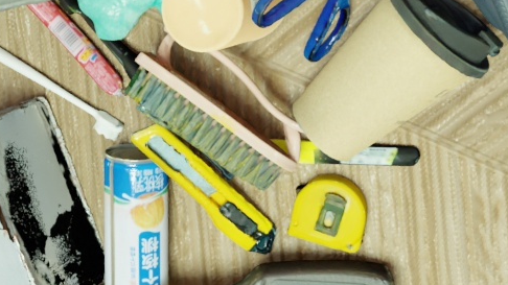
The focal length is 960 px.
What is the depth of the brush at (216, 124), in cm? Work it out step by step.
Edge pixels: (120, 60), (276, 179)
Actual size across the view ≈ 15.1 cm
Size in pixels = √((276 - 120)² + (179 - 60)²) = 196 px
Distance from the camera = focal length · actual size / size in pixels = 960 · 15.1 / 196 = 74.0 cm
